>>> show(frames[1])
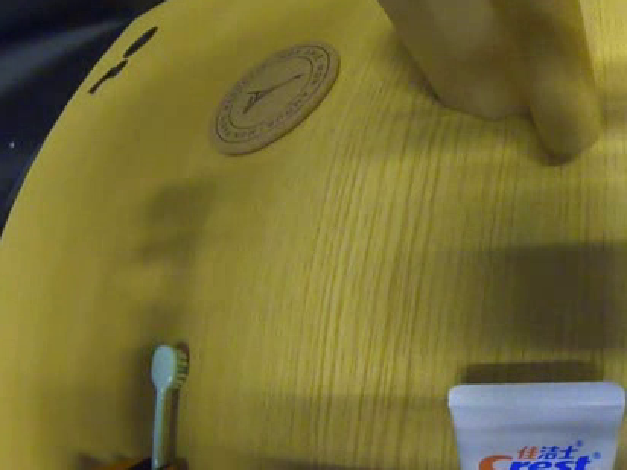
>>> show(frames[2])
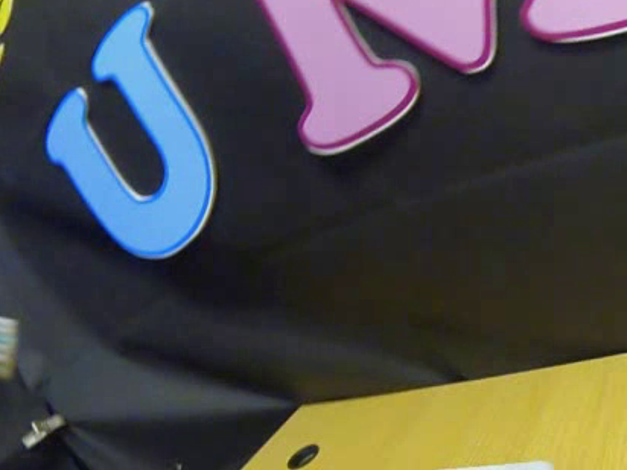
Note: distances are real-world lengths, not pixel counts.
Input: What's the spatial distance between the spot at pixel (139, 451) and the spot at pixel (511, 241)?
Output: 34.8 inches
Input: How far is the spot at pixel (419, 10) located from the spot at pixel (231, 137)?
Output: 9.3 inches
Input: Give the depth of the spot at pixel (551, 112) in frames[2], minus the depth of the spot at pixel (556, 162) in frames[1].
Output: 6.3 inches
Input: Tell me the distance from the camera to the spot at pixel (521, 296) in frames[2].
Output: 17.1 inches
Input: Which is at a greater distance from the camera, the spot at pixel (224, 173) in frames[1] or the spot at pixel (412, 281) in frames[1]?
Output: the spot at pixel (224, 173) in frames[1]
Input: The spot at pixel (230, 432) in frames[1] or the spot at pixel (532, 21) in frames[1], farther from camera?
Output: the spot at pixel (230, 432) in frames[1]
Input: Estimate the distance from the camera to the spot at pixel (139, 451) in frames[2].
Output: 35.2 inches
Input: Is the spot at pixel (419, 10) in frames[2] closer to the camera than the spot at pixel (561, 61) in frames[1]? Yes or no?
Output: no
